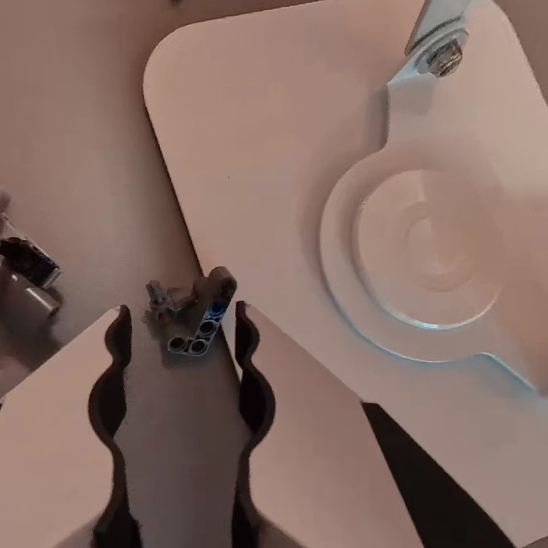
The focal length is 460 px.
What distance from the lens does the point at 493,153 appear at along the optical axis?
0.222 meters

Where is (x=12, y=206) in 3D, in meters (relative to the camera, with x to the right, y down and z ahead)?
(-0.094, -0.023, 0.154)

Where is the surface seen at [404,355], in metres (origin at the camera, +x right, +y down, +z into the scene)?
(0.045, 0.033, 0.176)

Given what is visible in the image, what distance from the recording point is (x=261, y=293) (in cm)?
17.1

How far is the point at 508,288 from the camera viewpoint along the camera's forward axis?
0.200m

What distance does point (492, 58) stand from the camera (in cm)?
23.8

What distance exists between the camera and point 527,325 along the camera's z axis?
0.198 metres

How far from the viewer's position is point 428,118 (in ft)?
0.702

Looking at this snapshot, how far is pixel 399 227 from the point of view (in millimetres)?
188

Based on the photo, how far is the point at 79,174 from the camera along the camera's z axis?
16.6 cm

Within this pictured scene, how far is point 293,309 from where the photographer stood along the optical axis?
17.3 centimetres

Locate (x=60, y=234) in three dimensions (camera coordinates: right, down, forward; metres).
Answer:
(-0.078, -0.013, 0.156)
